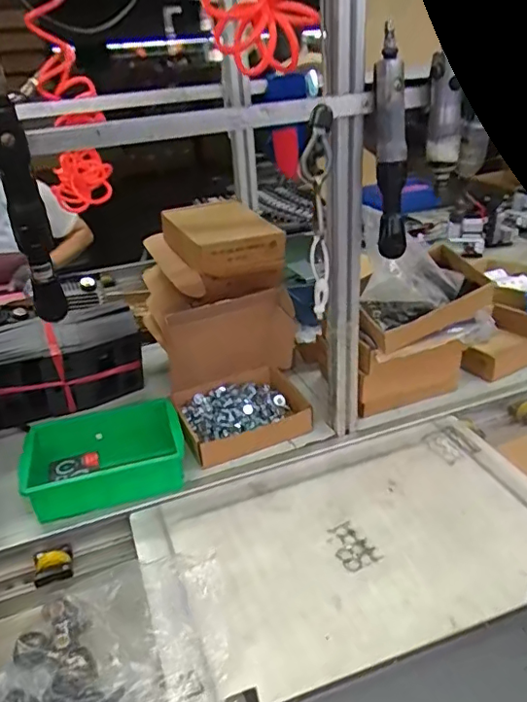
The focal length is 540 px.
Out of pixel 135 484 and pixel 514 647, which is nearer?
pixel 514 647

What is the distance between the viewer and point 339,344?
34.63 inches

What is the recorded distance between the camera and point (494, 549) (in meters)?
0.74

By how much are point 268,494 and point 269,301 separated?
32.7cm

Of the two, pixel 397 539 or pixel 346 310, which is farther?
pixel 346 310

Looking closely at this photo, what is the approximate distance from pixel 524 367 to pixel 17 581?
1004 mm

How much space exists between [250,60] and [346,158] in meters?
0.19

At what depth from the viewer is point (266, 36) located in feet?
2.07

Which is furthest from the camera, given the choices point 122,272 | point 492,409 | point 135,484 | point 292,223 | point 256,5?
point 292,223

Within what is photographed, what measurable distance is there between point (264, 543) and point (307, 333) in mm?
573

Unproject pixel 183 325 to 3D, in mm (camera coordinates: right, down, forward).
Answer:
(-135, -43, 910)

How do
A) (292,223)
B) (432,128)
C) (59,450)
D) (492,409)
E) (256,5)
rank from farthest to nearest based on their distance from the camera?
1. (292,223)
2. (492,409)
3. (59,450)
4. (432,128)
5. (256,5)

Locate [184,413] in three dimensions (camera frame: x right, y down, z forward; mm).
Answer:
(-148, 117, 1012)

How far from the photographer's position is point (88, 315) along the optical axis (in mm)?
1136

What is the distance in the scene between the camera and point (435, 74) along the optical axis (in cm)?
71.0

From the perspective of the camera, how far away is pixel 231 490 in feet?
2.83

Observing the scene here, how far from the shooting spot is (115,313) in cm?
113.7

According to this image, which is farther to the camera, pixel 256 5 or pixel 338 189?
pixel 338 189

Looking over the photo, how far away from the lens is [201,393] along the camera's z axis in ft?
3.43

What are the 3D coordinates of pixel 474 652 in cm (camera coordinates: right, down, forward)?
(23.7, 34.0, 60.9)

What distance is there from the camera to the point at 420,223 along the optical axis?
189.0cm

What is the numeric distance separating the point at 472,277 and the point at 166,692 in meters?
0.78

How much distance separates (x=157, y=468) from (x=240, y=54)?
0.58 m
